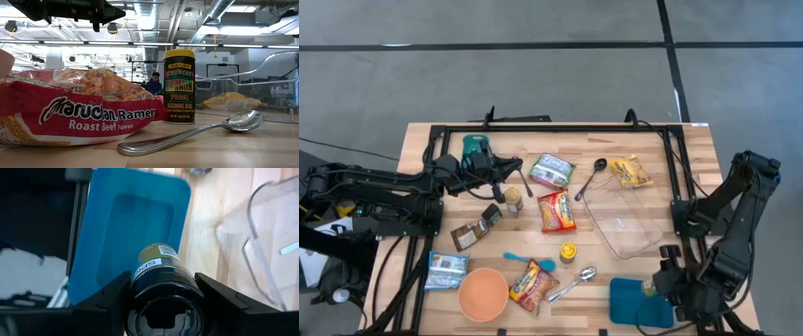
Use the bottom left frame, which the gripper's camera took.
Q: wrist camera vertical offset from the gripper's centerline to the blue tray at pixel column 126, row 223
(in cm) Use a full sentence.
A: According to the wrist camera, the blue tray at pixel column 126, row 223 sits relative to the claw's center line at 1.1 centimeters up.
Q: wrist camera vertical offset from the gripper's centerline to the dark spice jar at pixel column 159, row 265
(in cm) Use a full sentence.
A: According to the wrist camera, the dark spice jar at pixel column 159, row 265 sits relative to the claw's center line at 1.6 centimeters up.
Q: How far should I advance the hand so its fingertips are level with the blue tray at pixel column 126, row 223? (in cm) Use a full sentence.
A: The approach-axis offset between the TCP and the blue tray at pixel column 126, row 223 is 16.1 centimeters.
Q: Left or right: which way must the jaws travel to line up with the blue tray at pixel column 126, row 223? Use a full sentence.
A: Relative to my fingers, the blue tray at pixel column 126, row 223 is on my left.
Q: Estimate the left/right move needed to align the gripper with the dark spice jar at pixel column 159, row 265. (in cm) Use a full sentence.
A: To be in line with the dark spice jar at pixel column 159, row 265, the fingertips should slide 0.5 centimeters to the left.
